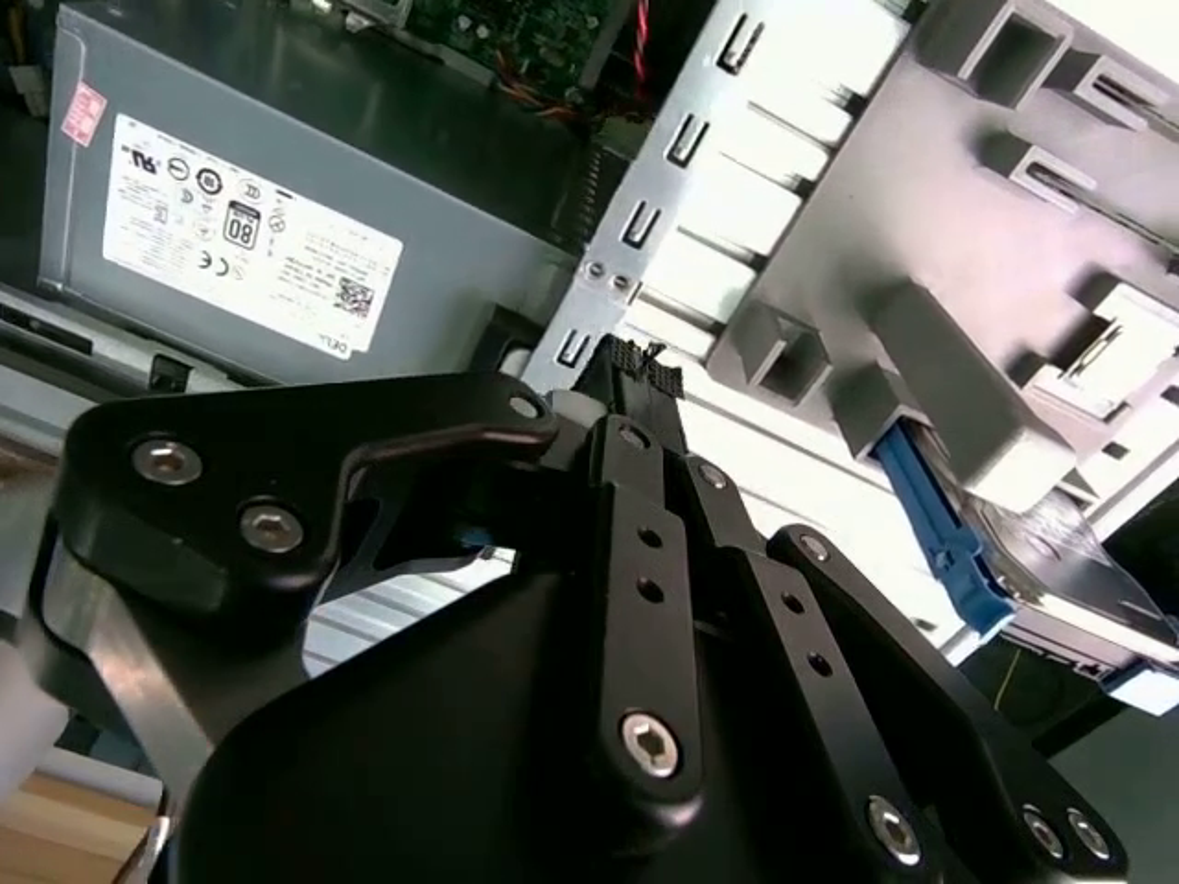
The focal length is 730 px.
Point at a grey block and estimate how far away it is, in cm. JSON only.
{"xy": [949, 380], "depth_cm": 28.5}
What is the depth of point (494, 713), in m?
0.07
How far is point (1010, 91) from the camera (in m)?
0.28
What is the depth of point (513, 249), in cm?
19.7
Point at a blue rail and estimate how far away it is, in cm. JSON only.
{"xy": [929, 514], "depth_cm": 30.7}
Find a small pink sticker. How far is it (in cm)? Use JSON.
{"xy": [83, 113], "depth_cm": 18.3}
